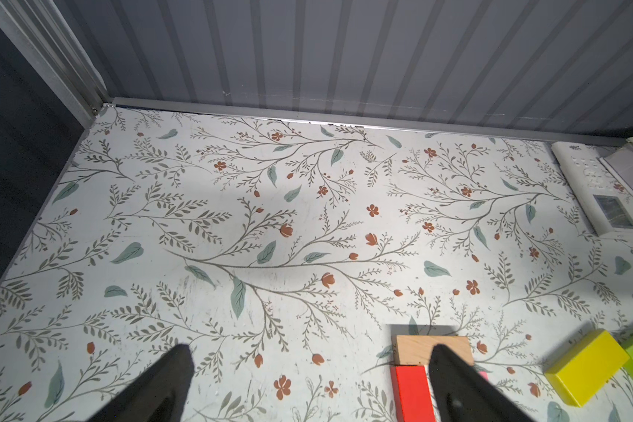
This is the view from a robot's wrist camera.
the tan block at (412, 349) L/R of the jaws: right
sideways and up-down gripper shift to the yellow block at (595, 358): right 11.5 inches, down 5.9 inches
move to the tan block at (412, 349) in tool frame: right 4.0 inches, down 5.2 inches, forward 3.9 inches
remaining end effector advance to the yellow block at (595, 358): 4.0 inches
